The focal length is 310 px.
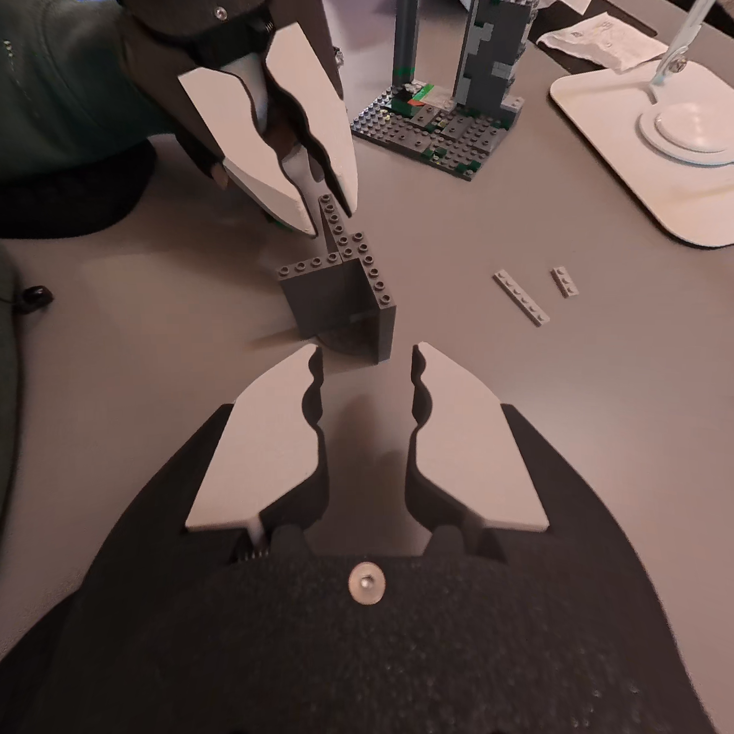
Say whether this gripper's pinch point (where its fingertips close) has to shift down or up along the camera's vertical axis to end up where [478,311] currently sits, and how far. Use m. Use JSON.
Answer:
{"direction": "up", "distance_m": 0.029}

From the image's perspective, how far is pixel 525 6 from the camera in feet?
0.719

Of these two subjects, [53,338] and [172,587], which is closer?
[172,587]

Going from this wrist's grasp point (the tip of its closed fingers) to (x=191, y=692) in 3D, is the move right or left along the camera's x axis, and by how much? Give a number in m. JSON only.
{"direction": "left", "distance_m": 0.022}

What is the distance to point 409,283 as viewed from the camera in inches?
8.63

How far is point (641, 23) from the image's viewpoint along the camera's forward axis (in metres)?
0.352

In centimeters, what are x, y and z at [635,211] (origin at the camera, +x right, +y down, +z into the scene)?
(21.0, -12.2, 24.2)

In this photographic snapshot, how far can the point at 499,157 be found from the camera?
26.9cm

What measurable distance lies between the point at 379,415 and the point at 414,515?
10.6 cm

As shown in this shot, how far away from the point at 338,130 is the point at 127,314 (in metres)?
0.183

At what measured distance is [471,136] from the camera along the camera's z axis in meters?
0.275

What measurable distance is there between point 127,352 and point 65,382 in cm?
3.9

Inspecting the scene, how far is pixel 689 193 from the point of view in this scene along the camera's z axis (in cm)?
24.3

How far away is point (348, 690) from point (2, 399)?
24.7 cm

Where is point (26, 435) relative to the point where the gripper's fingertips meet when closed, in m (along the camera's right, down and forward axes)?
(-0.201, 0.049, 0.037)

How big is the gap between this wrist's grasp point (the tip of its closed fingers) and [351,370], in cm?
5.2

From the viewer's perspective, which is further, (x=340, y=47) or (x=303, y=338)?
(x=340, y=47)

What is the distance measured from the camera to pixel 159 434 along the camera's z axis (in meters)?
0.180

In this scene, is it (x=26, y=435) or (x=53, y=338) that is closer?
(x=26, y=435)

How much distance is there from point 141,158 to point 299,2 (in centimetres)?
18.8

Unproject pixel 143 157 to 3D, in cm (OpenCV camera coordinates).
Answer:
(-19.0, -17.8, 26.2)

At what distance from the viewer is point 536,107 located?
296 mm

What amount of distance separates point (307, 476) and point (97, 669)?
41mm

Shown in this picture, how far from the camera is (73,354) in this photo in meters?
0.202

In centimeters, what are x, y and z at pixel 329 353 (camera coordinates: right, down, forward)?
(-2.4, -0.9, 19.9)

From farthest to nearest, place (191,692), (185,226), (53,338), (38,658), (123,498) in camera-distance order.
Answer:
(185,226)
(53,338)
(123,498)
(38,658)
(191,692)

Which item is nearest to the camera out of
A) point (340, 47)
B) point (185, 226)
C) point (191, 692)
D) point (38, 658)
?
point (191, 692)
